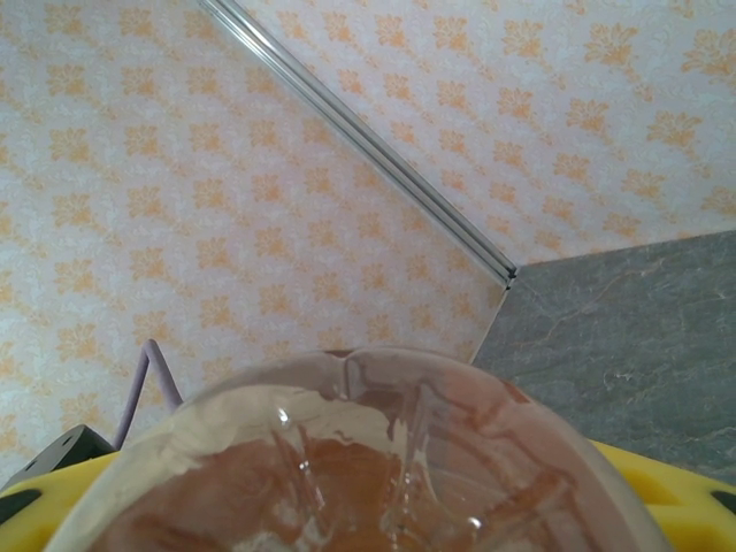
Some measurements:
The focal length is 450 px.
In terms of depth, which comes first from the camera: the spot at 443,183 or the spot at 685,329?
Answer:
The spot at 685,329.
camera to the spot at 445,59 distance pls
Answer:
~60.1 cm.
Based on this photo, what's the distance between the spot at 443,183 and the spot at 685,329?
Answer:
~45.4 cm.
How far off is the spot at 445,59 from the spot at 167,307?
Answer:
~53.4 cm.
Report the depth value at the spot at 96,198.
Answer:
~64.5 cm.
